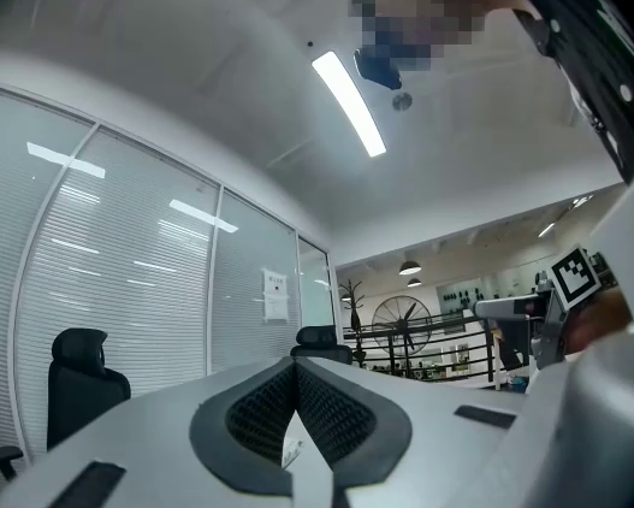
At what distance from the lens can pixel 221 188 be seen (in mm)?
1386

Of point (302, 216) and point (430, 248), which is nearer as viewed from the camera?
point (302, 216)

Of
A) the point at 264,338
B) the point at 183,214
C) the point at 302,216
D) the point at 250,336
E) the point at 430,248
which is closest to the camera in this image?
the point at 183,214

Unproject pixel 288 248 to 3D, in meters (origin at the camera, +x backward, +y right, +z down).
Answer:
(-2.022, -0.323, -0.063)

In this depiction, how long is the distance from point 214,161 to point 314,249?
1745mm

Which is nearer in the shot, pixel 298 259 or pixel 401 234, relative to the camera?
pixel 298 259

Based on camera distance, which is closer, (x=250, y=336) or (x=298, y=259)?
(x=250, y=336)

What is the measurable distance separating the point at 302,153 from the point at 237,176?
116.3cm

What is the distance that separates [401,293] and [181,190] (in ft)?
17.534

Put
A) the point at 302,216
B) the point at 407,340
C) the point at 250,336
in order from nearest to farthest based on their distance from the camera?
the point at 250,336, the point at 407,340, the point at 302,216

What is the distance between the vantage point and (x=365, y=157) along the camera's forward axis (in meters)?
2.670

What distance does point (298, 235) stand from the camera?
2.336 m

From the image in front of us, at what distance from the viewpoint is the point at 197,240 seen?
109.3cm

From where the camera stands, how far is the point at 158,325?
0.715 meters

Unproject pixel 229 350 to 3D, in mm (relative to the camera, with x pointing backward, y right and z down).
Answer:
(-1044, -587, 658)

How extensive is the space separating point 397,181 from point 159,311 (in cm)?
354.6

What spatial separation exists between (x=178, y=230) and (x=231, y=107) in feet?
5.668

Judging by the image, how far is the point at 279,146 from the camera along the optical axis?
7.613 ft

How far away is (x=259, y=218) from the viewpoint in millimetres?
1737

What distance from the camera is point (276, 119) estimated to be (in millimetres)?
1968

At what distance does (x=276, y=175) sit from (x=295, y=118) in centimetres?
76.4

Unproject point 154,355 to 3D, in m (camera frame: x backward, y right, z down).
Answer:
(-0.640, -0.834, 0.523)

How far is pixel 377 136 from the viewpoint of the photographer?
1640mm
